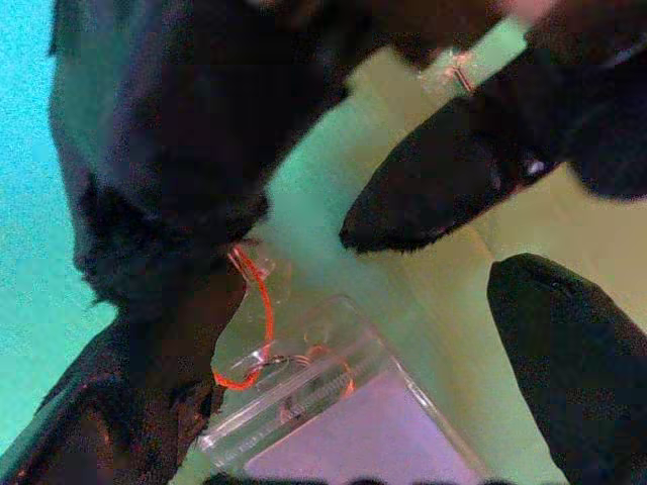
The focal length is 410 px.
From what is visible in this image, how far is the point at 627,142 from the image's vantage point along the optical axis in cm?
6.3

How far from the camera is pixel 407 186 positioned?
11.7cm

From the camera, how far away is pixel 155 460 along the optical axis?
65 millimetres

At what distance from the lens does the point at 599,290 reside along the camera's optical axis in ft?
0.25

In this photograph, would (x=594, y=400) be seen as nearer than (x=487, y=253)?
Yes

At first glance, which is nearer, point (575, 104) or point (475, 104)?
point (575, 104)

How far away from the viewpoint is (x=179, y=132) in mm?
49

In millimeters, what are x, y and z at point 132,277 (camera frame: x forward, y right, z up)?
(61, -29, -5)

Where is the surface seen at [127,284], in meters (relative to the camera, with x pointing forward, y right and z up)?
(0.062, -0.030, -0.006)

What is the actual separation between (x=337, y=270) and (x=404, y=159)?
51 mm

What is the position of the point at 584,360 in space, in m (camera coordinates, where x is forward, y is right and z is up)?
(0.068, 0.043, -0.020)

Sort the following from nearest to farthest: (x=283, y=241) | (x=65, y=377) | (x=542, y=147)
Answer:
(x=65, y=377) < (x=542, y=147) < (x=283, y=241)

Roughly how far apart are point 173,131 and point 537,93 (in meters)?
0.07

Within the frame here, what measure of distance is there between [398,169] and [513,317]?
0.05 m

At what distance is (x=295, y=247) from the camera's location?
14.4 cm

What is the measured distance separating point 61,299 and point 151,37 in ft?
0.35

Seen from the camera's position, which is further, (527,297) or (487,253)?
(487,253)

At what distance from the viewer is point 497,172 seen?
9.8 centimetres

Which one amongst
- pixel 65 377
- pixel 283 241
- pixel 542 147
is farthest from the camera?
pixel 283 241

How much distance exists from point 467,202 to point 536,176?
18 millimetres

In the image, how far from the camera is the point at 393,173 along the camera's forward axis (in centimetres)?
12.0

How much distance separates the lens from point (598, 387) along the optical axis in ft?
0.21

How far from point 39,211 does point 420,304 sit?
0.433ft
